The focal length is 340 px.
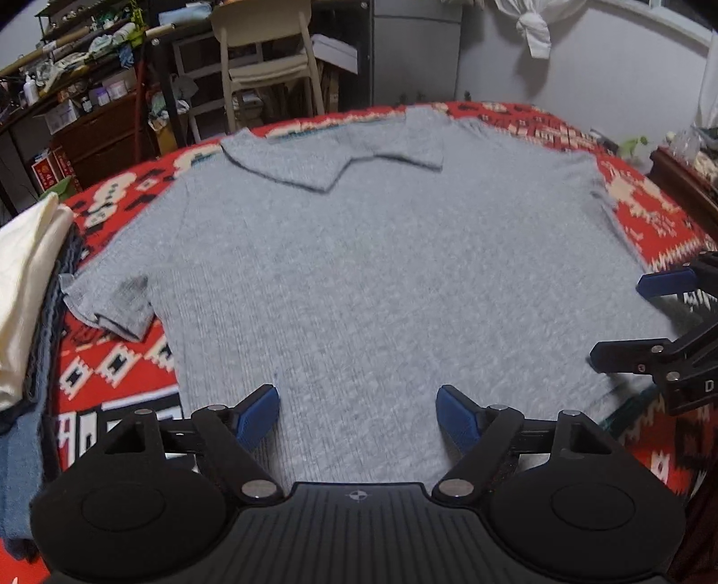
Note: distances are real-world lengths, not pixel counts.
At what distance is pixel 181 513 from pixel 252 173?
1.066ft

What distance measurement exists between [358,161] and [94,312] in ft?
0.902

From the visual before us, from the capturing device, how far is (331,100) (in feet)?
4.756

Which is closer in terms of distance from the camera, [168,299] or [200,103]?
[168,299]

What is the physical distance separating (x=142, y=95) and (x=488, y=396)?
1.730m

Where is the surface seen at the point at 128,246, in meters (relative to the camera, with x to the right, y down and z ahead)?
(-0.211, -0.060, 0.246)

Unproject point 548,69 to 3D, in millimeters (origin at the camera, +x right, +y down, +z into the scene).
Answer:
(822, -1067, 991)

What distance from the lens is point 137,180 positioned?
0.338m

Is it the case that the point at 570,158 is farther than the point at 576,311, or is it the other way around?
the point at 570,158

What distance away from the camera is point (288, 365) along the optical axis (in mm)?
176

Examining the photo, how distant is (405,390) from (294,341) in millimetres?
68

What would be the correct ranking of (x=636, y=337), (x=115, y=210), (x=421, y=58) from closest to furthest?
(x=636, y=337)
(x=115, y=210)
(x=421, y=58)

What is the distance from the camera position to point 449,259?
0.744 ft

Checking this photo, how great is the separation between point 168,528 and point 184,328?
16.8 centimetres

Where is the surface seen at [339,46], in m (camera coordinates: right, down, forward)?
(-0.096, -1.246, 1.192)

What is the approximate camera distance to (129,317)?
0.606 ft

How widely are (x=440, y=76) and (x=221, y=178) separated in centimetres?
168.7

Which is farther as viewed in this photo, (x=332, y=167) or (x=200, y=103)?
(x=200, y=103)

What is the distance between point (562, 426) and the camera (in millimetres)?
82

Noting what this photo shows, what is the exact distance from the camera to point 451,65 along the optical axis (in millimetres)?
1381

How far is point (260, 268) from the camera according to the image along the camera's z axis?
0.221m

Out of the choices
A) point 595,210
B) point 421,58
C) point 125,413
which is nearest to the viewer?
point 125,413

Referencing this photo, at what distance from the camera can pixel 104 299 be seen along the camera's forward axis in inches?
7.27
